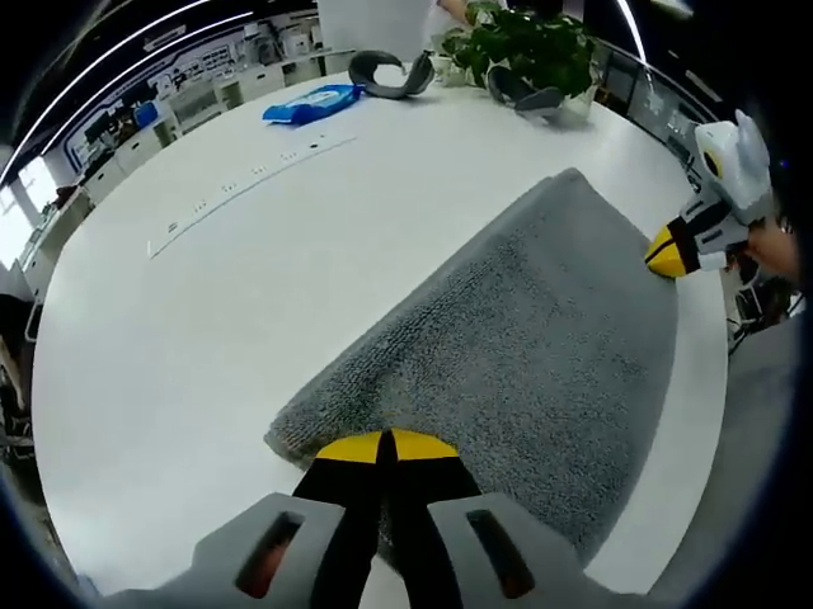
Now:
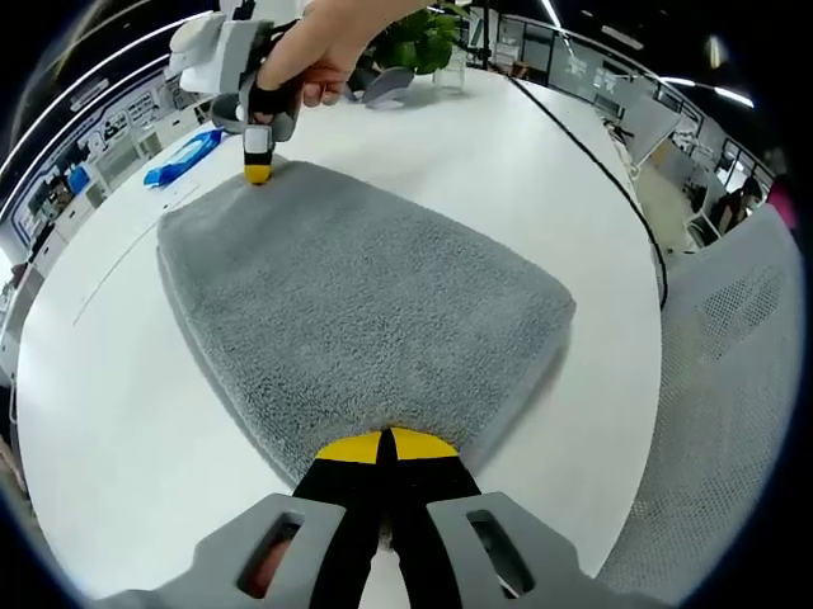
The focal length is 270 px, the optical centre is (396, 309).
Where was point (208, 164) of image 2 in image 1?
[352, 119]
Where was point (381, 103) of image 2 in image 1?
[532, 117]
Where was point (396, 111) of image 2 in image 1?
[541, 127]
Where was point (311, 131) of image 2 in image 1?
[478, 122]
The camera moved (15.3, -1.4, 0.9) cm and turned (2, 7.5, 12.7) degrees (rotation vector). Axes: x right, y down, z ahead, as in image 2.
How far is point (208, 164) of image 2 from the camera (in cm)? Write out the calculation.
In image 1: (352, 119)
Lens distortion: too large to triangulate
Estimated depth ≈ 32.6 cm
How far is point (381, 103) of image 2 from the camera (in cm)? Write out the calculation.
In image 1: (532, 117)
Lens distortion: too large to triangulate
Estimated depth ≈ 39.9 cm
